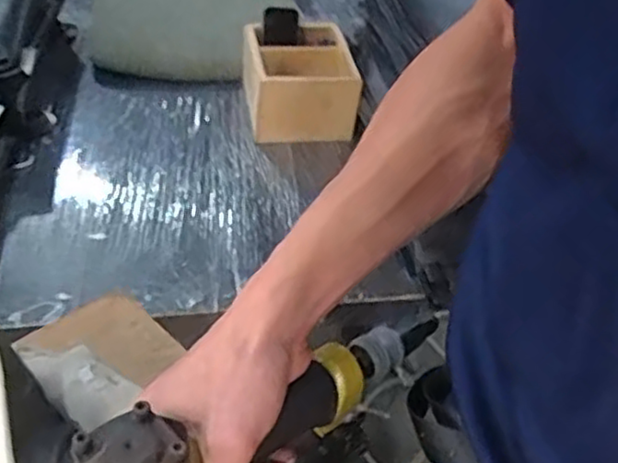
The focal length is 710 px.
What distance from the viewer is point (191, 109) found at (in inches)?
56.27

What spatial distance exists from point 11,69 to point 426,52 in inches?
38.66

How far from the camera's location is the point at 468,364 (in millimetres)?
391

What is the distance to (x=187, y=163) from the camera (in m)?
1.316

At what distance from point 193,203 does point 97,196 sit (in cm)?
16.4

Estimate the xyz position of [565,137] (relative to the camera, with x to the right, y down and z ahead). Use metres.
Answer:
(0.101, -0.037, 0.280)

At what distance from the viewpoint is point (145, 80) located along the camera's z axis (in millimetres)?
1511

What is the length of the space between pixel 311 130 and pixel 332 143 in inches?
1.96

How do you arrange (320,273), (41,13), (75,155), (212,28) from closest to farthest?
(320,273) → (75,155) → (41,13) → (212,28)

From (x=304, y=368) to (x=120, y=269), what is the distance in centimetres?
77.8

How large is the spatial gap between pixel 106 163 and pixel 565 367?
1115 millimetres

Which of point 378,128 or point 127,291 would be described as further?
point 127,291

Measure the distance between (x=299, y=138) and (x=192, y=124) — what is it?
8.38 inches

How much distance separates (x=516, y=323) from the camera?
34.0 centimetres

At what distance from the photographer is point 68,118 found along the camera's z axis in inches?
54.20

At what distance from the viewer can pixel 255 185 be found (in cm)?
128.9

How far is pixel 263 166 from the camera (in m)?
1.330

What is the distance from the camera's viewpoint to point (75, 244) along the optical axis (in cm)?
113.9

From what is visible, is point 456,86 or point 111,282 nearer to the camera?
point 456,86

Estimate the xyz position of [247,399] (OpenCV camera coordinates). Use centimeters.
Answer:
(-3.1, 8.3, 35.3)

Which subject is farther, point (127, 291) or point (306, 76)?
point (306, 76)

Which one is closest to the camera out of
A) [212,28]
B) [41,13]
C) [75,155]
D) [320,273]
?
[320,273]

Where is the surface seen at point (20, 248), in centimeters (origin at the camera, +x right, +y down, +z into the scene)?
(-44.8, 2.6, 111.6)
